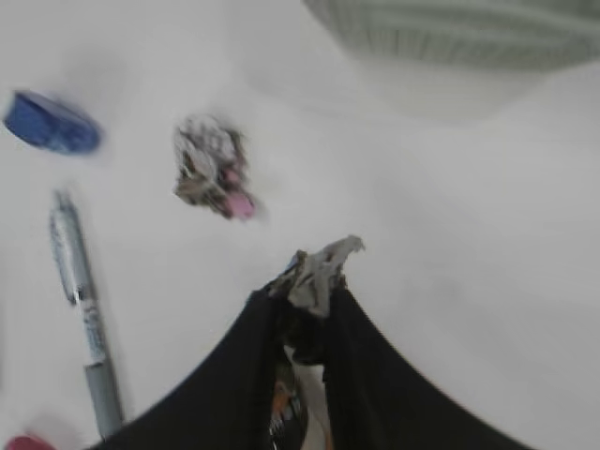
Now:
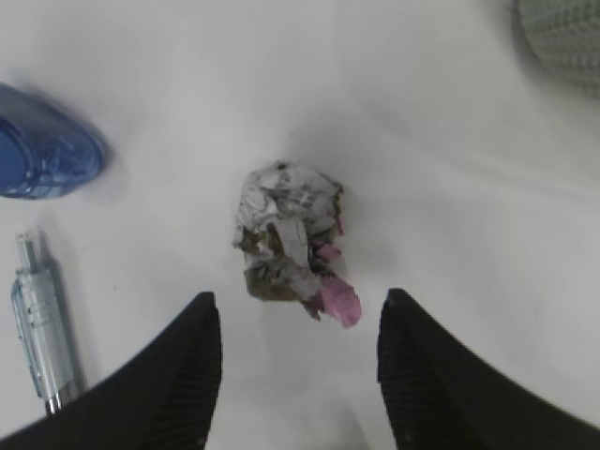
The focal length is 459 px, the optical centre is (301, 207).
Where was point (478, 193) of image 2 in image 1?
[330, 130]
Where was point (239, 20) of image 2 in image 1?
[171, 45]
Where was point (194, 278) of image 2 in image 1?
[158, 209]
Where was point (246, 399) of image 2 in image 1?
[197, 291]
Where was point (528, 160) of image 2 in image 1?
[358, 104]
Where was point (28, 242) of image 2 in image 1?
[58, 193]
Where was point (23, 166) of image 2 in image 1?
[46, 129]
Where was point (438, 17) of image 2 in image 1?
[287, 25]
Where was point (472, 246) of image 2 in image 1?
[331, 166]
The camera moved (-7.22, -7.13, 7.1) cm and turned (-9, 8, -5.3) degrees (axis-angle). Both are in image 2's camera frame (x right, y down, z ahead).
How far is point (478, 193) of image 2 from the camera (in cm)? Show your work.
Match in image 1: (330, 130)
Lens distortion: small
Without the rotation = (330, 130) rotated by (9, -8, 5.3) degrees = (276, 53)
Parallax in x = 276 − 478 = -202 px
Pixels from centre = 276 − 301 = -25 px
Depth = (focal length × move right − pixels from centre × move ahead) / parallax = (459 × (-7.22) − (-25) × 7.1) / (-202) = (-3313.98 − (-177.5)) / (-202) = -3136.48 / (-202) = 15.5 cm
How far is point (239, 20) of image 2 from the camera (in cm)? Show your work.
Match in image 1: (171, 45)
Lens distortion: small
Without the rotation = (171, 45) rotated by (9, -8, 5.3) degrees = (107, -69)
Parallax in x = 107 − 239 = -132 px
Pixels from centre = 107 − 301 = -194 px
Depth = (focal length × move right − pixels from centre × move ahead) / parallax = (459 × (-7.22) − (-194) × 7.1) / (-132) = (-3313.98 − (-1377.4)) / (-132) = -1936.58 / (-132) = 14.7 cm
